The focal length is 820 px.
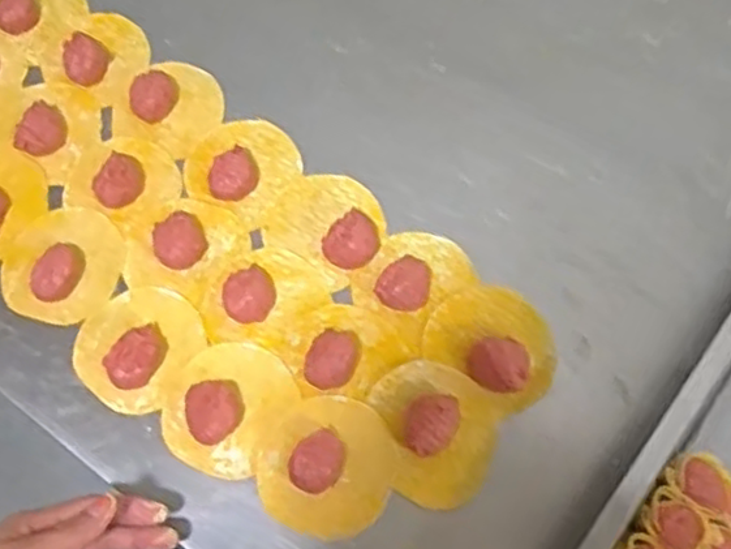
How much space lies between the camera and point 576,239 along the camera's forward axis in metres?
0.570

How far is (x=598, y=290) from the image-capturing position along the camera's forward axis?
0.559 m

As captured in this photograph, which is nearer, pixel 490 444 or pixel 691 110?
pixel 490 444

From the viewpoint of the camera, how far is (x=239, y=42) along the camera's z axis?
606 millimetres

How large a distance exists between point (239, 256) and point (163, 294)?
5.7 cm

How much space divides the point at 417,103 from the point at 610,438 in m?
0.262

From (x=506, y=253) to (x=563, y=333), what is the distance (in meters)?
0.064

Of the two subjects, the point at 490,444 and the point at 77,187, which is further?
the point at 77,187

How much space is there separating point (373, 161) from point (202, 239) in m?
0.133

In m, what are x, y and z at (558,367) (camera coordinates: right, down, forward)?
(0.118, 0.057, 0.529)

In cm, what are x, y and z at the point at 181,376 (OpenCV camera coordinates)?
(-12.0, 6.6, 52.4)

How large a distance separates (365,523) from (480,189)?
237mm

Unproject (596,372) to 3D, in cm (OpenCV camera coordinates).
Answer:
(14.3, 6.1, 53.5)

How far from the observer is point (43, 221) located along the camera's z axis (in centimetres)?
55.8

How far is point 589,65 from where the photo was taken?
600mm

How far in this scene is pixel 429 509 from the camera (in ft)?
1.657

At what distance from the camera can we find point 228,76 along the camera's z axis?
23.51 inches

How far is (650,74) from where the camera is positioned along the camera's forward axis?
0.599 m

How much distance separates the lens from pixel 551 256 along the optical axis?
56.6 cm

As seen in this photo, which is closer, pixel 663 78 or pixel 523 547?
pixel 523 547

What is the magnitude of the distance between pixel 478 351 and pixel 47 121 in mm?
343
